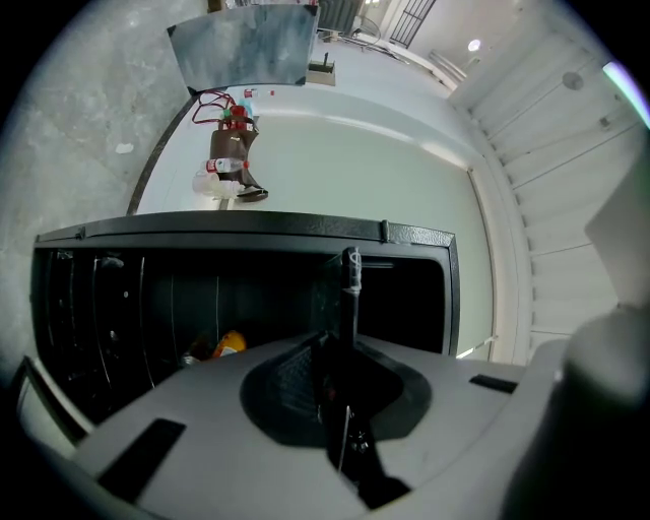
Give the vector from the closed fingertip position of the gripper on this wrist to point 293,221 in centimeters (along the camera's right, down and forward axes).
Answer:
(-3.5, -8.3, 0.9)

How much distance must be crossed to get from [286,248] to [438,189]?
4.596 feet

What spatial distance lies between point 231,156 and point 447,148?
172.2cm

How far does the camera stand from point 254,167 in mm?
722

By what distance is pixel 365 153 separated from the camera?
89.8 cm

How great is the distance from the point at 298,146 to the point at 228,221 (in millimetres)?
956

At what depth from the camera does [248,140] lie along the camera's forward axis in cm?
56.6

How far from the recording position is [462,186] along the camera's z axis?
1119 mm

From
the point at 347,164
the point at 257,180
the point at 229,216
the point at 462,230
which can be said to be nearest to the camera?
the point at 229,216

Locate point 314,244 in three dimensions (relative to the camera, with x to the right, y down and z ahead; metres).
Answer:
(-0.010, -0.012, 0.122)

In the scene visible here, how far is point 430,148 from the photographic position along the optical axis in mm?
1065

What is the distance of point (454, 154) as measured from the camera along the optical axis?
3.492 ft

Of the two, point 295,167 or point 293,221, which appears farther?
point 295,167

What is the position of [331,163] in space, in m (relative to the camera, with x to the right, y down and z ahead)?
(0.027, -0.577, 0.829)

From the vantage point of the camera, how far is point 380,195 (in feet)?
2.853

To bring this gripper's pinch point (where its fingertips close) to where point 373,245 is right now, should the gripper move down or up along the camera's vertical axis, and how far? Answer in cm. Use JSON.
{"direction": "up", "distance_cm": 6.6}

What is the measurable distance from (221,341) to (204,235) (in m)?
0.303

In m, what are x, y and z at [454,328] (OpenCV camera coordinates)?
(0.152, 0.083, 0.142)

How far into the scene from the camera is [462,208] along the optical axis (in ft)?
3.461

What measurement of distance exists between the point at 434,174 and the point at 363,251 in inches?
56.63

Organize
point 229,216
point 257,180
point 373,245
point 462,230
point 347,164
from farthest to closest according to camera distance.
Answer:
1. point 462,230
2. point 347,164
3. point 257,180
4. point 373,245
5. point 229,216

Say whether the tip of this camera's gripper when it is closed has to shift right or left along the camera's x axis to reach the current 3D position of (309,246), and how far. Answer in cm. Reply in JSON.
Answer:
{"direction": "left", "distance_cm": 2.2}

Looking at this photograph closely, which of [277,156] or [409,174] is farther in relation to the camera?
[409,174]

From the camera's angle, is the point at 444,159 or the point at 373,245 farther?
the point at 444,159

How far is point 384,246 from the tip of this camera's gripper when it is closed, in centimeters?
8.4

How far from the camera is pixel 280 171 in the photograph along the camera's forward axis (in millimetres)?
752

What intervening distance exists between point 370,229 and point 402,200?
96.3 centimetres
